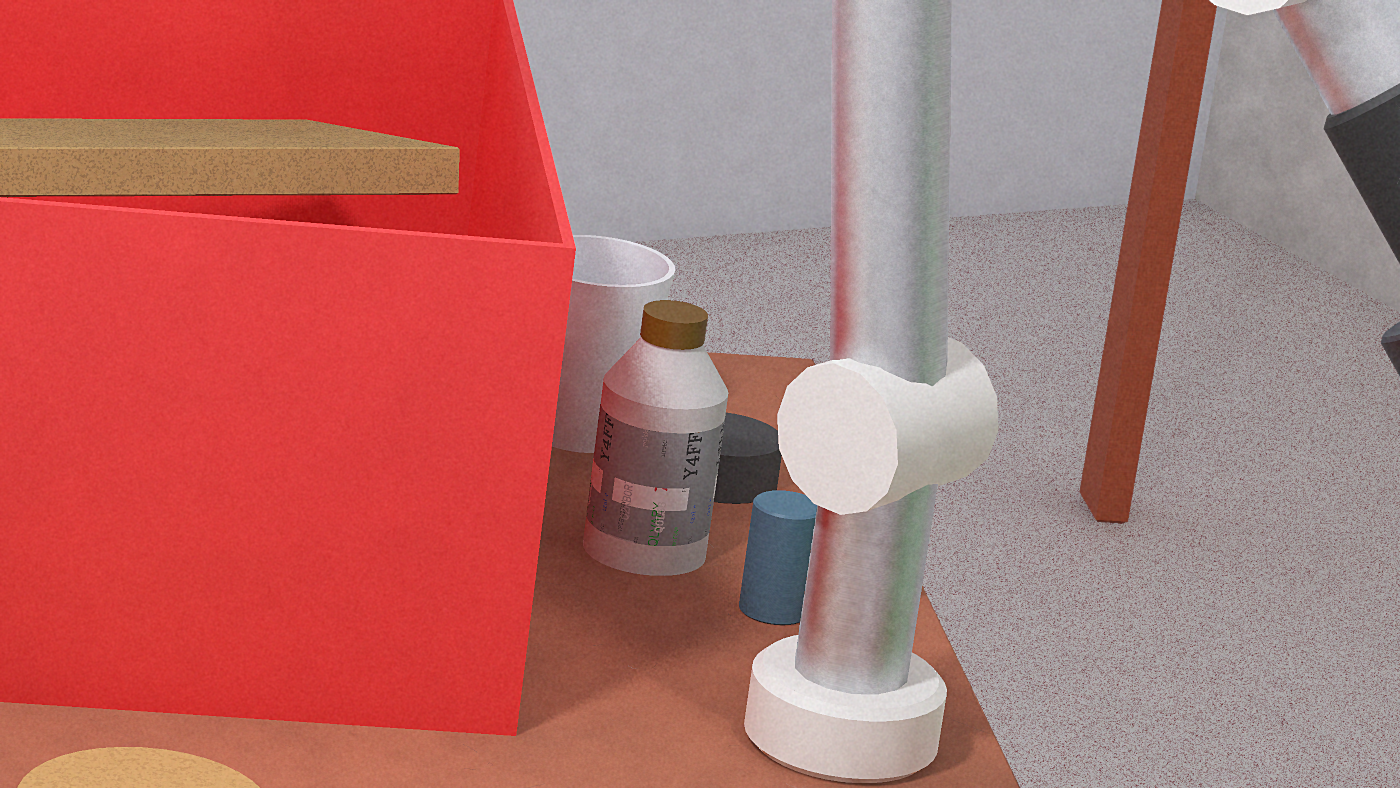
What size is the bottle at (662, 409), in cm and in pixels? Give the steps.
True span ≈ 12.7 cm
Edge pixels: (641, 573), (676, 301)
Apparent span = √((676 - 641)² + (573 - 301)²) = 274 px
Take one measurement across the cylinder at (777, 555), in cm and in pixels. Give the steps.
True span ≈ 6.1 cm
Edge pixels: (768, 623), (786, 491)
Apparent span = √((786 - 768)² + (623 - 491)²) = 133 px
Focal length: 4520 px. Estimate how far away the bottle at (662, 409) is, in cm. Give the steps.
Distance = focal length × true span / apparent span = 4520 × 12.7 / 274 = 209.5 cm
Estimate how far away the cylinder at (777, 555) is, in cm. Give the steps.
Distance = focal length × true span / apparent span = 4520 × 6.1 / 133 = 207.3 cm
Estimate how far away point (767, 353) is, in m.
4.849
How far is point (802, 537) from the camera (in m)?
2.044
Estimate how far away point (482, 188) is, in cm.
219.1
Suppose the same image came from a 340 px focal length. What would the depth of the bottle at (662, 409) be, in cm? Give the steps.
Distance = focal length × true span / apparent span = 340 × 12.7 / 274 = 15.8 cm
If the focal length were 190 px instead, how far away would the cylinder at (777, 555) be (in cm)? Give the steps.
Distance = focal length × true span / apparent span = 190 × 6.1 / 133 = 8.7 cm
